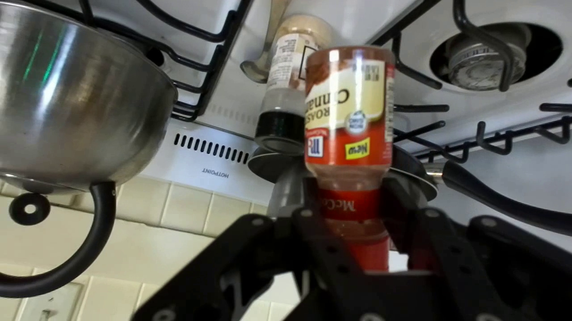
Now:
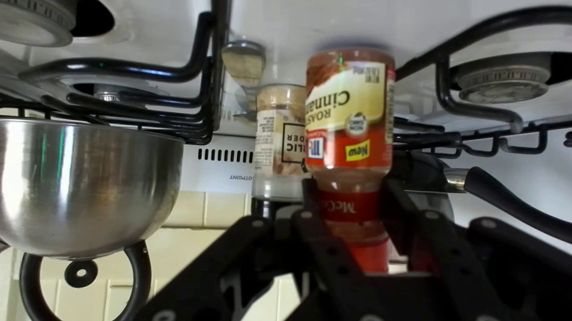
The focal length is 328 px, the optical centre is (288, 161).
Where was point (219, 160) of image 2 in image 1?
[195, 150]
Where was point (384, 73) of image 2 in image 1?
moved
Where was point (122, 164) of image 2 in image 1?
[119, 81]
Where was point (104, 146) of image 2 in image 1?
[107, 57]
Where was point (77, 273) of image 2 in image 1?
[26, 209]
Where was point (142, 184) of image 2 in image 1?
[132, 111]
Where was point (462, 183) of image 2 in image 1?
[439, 174]
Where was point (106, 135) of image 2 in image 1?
[111, 47]
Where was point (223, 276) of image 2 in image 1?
on the gripper
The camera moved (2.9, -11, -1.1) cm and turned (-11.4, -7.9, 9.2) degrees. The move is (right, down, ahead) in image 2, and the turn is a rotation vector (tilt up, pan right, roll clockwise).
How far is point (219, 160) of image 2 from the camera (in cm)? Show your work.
Match in image 1: (195, 150)
Lens distortion: small
Corrected for the turn = (195, 150) rotated by (11.4, 7.9, -9.2) degrees = (235, 96)
Parallax in y = 96 - 160 = -64 px
Pixels from centre = 96 - 161 = -65 px
Depth = (focal length * move down - pixels from centre * move ahead) / parallax = (328 * (-11) - (-65) * (-1.1)) / (-64) = (-3608 - 71.5) / (-64) = -3679.5 / (-64) = 57.5 cm
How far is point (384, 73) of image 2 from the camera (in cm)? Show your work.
Match in image 1: it moved, so can't triangulate
Depth by eye ≈ 15.0 cm
